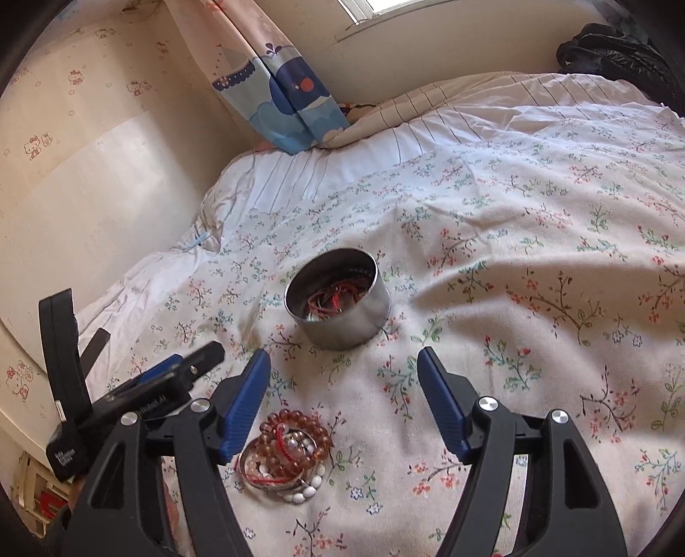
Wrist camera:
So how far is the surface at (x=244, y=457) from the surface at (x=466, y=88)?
96.2 cm.
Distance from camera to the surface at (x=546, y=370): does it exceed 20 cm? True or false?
False.
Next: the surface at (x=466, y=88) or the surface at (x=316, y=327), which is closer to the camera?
The surface at (x=316, y=327).
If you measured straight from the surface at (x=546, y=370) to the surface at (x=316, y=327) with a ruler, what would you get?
19.0 cm.
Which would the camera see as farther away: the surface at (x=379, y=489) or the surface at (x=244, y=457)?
The surface at (x=244, y=457).
